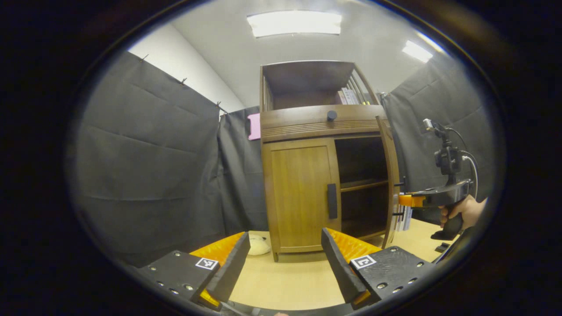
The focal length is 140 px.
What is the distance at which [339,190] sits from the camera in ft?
1.629

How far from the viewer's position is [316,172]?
20.53 inches

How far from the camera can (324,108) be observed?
54.9 cm

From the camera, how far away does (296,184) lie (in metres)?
0.525

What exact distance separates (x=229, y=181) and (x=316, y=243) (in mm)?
972

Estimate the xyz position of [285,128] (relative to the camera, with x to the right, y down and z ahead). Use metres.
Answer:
(0.022, -0.146, 0.561)

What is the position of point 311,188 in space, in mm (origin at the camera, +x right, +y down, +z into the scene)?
(119, 122, 516)

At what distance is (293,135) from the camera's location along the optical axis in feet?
1.814

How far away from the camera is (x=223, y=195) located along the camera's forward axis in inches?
47.04

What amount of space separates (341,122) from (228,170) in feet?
3.422

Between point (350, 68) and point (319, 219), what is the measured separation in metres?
0.992

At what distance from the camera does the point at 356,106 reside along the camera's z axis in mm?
516

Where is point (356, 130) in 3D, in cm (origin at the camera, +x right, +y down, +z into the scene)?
(31.1, -13.7, 50.1)

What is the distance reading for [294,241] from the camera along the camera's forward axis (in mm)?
495

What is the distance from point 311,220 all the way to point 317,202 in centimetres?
8.8

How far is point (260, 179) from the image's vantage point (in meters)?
1.208

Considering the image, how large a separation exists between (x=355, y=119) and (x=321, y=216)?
474 mm

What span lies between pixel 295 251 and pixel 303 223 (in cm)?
16.6
